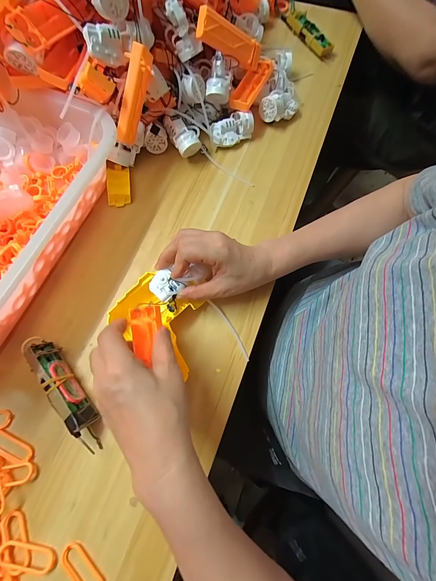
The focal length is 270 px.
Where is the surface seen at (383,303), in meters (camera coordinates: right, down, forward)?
(0.137, 0.010, 0.225)

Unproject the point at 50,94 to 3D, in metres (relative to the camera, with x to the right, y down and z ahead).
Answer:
(-0.220, -0.258, 0.353)

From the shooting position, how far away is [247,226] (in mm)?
406

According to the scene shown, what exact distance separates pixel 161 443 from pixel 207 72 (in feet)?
1.646

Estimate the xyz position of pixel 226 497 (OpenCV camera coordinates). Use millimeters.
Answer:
(27, 680, 905)

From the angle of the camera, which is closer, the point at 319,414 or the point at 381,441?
the point at 381,441

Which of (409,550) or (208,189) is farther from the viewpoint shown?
(208,189)

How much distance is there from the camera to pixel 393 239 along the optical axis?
0.266m

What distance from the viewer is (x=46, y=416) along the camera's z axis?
12.55 inches

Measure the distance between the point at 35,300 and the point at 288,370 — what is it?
0.346 metres

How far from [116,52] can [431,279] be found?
1.356ft

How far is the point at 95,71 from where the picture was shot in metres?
0.306

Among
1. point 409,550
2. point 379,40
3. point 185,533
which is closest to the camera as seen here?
point 409,550

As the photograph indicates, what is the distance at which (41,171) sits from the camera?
0.382 m

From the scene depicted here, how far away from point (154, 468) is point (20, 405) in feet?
0.729

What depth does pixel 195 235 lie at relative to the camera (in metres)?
0.321

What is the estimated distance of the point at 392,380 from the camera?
0.196 meters

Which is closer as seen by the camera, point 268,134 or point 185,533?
point 185,533

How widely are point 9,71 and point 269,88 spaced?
0.379 meters

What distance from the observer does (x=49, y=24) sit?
0.314 metres

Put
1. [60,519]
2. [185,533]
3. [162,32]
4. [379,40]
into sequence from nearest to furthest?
1. [185,533]
2. [60,519]
3. [162,32]
4. [379,40]

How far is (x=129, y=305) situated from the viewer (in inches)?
13.02

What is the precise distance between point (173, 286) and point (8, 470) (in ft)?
0.872
